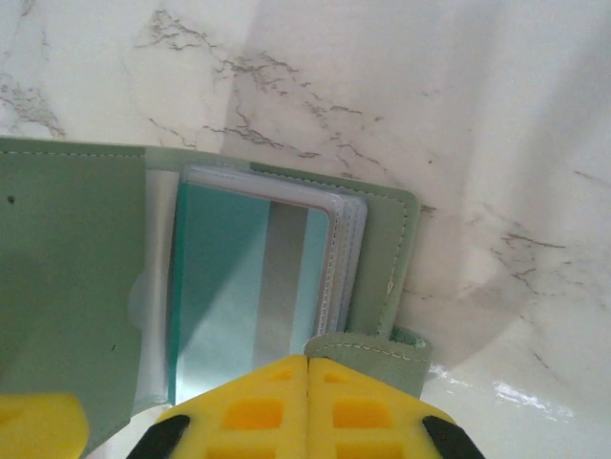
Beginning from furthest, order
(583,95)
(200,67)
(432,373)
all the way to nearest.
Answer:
(200,67)
(432,373)
(583,95)

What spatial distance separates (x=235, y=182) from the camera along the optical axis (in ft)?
0.368

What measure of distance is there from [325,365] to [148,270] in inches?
2.76

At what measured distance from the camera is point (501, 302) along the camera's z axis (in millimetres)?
101

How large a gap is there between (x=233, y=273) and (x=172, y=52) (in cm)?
8.7

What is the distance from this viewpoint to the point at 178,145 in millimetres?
144

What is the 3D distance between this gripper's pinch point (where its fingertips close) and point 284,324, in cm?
2.3

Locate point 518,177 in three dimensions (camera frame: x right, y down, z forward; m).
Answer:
(0.055, -0.014, 0.095)

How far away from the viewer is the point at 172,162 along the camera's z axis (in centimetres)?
12.2

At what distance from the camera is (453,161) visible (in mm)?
102

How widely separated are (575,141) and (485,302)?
46 millimetres

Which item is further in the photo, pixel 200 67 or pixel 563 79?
pixel 200 67

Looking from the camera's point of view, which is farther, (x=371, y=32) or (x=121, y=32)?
(x=121, y=32)

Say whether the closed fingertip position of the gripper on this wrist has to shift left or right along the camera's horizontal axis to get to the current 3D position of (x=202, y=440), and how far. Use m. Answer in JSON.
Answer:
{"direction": "left", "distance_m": 0.016}

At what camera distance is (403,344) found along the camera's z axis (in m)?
0.104

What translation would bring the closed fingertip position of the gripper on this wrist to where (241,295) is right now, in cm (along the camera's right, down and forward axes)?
(-2.1, -1.6, 2.5)

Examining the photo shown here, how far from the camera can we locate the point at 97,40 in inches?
6.13

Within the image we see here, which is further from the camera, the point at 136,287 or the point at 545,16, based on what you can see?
the point at 136,287

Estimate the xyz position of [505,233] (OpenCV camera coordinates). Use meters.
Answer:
(0.053, 0.000, 0.099)

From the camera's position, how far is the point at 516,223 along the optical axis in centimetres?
9.7

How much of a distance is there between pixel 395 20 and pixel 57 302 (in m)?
0.116

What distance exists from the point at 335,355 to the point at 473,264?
0.045 metres

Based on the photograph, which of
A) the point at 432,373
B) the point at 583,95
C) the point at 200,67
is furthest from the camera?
the point at 200,67

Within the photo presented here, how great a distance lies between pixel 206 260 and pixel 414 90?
0.080 m

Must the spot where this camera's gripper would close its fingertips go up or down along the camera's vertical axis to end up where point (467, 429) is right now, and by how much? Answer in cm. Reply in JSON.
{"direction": "down", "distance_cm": 2.2}

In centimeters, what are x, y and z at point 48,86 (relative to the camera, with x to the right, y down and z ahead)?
(-12.0, -6.8, 17.4)

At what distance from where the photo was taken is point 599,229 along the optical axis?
0.089 metres
